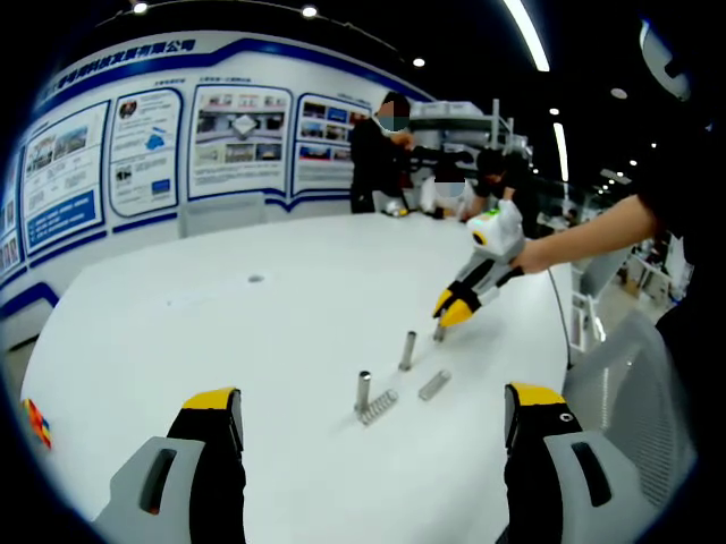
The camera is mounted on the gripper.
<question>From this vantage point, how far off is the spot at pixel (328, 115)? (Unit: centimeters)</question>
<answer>205.7 centimeters</answer>
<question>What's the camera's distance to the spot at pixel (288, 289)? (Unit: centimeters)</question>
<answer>47.7 centimeters</answer>
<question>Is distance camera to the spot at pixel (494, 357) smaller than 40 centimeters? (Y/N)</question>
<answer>Y</answer>
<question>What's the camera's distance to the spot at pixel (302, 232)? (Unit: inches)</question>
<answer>35.4 inches</answer>
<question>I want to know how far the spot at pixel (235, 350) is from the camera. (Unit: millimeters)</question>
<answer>294 millimeters</answer>
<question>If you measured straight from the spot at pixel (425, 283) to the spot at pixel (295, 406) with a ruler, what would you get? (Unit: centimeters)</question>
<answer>41.3 centimeters</answer>
